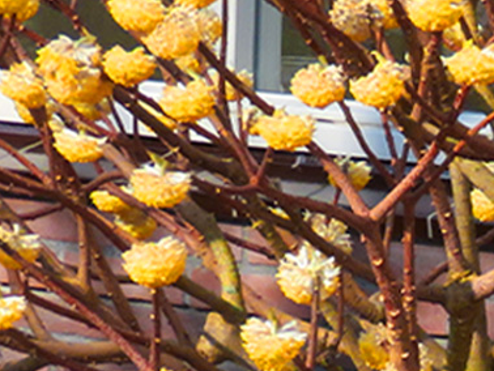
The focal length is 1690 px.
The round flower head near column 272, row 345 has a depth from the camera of 1.79m.
